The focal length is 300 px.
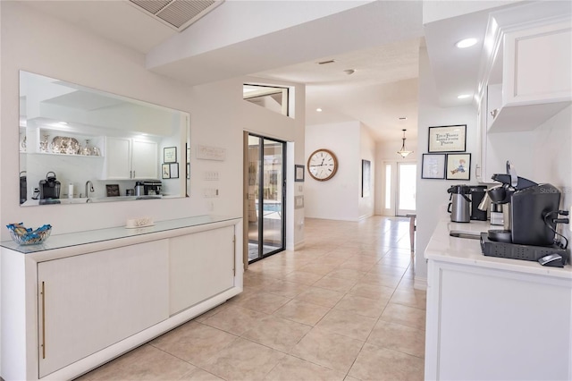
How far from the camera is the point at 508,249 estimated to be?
1484 millimetres

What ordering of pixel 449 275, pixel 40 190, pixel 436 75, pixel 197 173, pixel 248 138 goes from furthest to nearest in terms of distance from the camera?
pixel 248 138
pixel 197 173
pixel 436 75
pixel 40 190
pixel 449 275

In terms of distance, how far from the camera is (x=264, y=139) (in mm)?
4840

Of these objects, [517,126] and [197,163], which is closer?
[517,126]

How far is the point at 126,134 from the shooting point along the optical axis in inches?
102

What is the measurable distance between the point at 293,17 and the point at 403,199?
9.93 meters

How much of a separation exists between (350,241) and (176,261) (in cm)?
423

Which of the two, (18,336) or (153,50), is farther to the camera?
(153,50)

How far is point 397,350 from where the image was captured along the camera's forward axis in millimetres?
2197

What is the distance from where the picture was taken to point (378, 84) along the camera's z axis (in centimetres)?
547

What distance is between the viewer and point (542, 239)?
1.51 metres

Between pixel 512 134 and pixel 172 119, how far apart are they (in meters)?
3.09

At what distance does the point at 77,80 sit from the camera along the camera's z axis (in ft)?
7.27

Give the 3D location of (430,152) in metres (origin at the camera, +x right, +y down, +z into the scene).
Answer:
(1.72, -0.45, 3.52)

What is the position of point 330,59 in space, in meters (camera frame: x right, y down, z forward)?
(0.60, -1.78, 4.02)

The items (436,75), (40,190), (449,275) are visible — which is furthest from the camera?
(436,75)

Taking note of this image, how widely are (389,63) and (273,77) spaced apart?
179cm

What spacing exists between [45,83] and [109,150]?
2.03 feet

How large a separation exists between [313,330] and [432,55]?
230cm

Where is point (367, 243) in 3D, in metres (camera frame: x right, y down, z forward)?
(1.63, 1.06, 5.91)

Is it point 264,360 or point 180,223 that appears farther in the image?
point 180,223

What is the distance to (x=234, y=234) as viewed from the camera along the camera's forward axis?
3133 millimetres

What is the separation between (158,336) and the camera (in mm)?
2369
